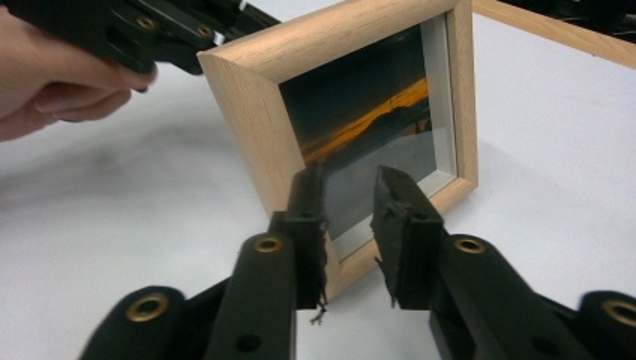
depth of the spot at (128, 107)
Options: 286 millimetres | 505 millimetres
286 millimetres
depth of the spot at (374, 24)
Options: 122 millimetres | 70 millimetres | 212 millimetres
122 millimetres
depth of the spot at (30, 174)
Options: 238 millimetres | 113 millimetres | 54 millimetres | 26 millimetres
238 millimetres
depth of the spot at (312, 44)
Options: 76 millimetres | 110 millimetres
110 millimetres
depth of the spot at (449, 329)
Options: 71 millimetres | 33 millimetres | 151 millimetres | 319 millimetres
71 millimetres
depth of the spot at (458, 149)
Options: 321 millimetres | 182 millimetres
182 millimetres
